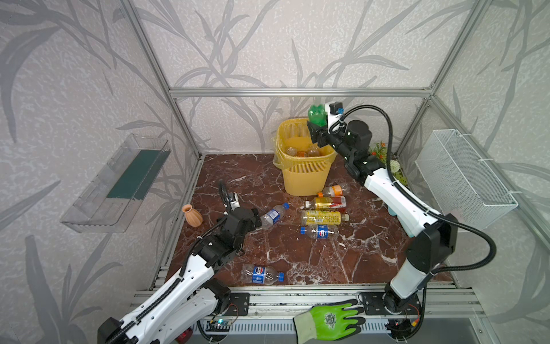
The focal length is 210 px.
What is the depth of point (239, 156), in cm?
122.3
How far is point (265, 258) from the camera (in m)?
0.858
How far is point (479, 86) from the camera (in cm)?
75.3
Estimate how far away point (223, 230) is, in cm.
57.3
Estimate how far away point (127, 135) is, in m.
0.747
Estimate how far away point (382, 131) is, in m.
1.166
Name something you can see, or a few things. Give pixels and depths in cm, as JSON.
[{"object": "Pepsi bottle", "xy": [318, 232], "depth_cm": 86.7}, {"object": "small terracotta vase", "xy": [193, 217], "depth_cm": 88.7}, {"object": "green black work glove", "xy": [336, 321], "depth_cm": 70.4}]
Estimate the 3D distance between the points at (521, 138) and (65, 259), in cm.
130.2
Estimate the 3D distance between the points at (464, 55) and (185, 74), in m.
1.128
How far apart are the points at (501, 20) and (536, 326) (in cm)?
90.9
